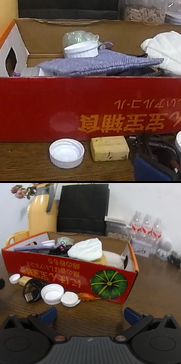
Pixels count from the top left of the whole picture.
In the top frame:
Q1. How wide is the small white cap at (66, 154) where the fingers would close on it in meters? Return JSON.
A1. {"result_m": 0.030}

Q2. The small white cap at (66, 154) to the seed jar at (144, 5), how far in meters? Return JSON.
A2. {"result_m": 0.438}

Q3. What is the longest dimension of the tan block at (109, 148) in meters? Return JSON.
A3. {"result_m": 0.034}

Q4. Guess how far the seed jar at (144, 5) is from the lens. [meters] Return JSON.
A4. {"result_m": 0.506}

